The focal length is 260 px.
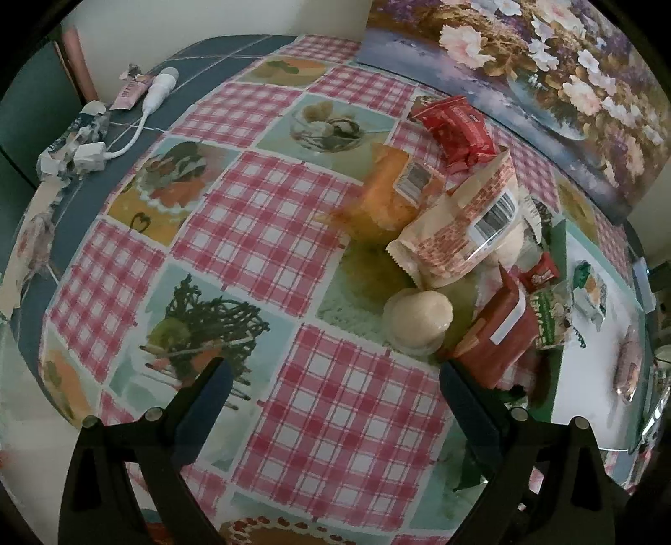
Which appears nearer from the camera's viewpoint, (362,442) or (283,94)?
(362,442)

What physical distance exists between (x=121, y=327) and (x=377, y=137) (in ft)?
0.97

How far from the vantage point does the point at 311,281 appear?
0.18m

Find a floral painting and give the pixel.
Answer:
[544,76]

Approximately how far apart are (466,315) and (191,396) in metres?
0.19

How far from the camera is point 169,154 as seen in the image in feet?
0.68

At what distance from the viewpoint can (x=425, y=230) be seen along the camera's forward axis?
0.14 m

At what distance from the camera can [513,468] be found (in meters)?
0.04

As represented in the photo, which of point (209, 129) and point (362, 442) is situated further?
point (209, 129)

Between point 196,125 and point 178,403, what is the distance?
29.5 cm

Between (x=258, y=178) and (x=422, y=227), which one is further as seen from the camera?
(x=258, y=178)

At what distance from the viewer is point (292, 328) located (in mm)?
168

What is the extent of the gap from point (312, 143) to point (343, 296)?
0.507 ft

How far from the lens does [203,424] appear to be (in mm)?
75

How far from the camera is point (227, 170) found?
20.4cm

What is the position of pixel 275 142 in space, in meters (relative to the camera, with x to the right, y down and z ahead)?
(-0.058, -0.142, 0.219)

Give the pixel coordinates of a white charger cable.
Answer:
(159, 92)

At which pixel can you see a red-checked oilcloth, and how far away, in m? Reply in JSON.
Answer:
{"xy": [268, 217], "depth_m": 0.192}

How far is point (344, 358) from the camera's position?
165mm

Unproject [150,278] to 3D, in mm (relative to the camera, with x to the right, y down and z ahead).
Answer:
(-147, -8, 168)
